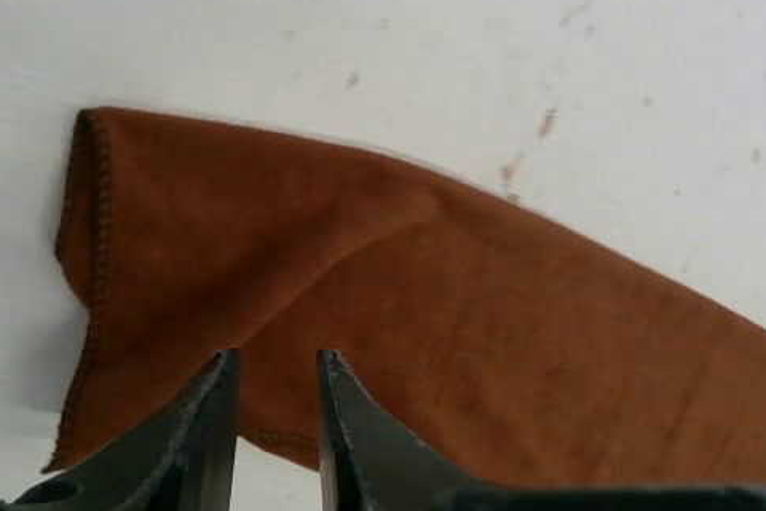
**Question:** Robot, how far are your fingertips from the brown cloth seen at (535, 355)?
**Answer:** 21.1 centimeters.

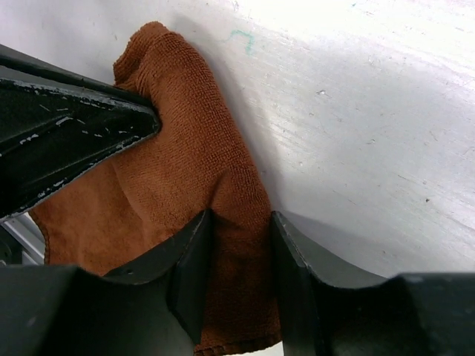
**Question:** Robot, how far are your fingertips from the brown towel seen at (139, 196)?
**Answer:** 5.8 centimeters.

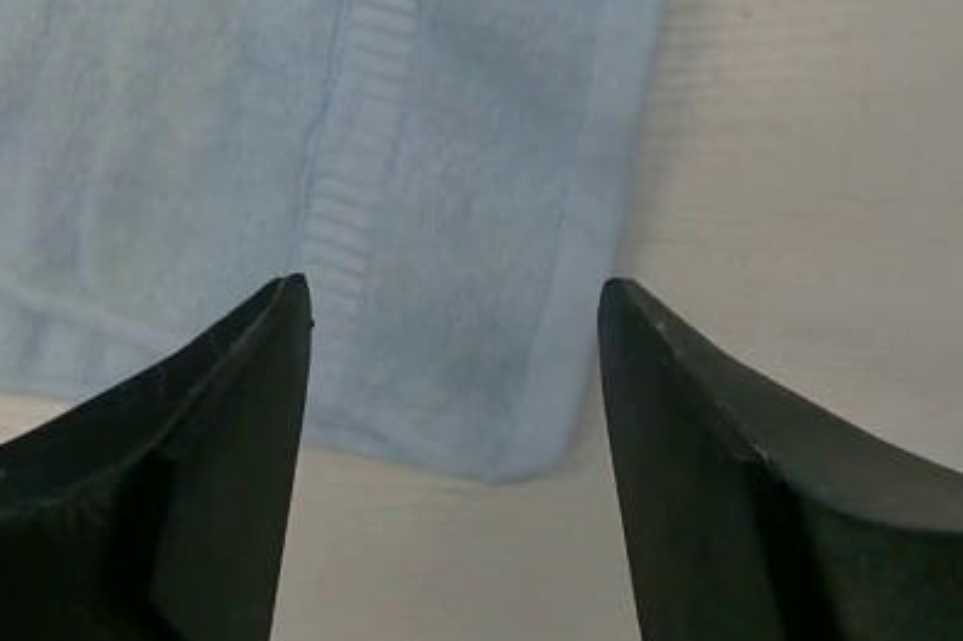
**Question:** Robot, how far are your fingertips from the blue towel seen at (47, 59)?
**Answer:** 17.6 centimeters.

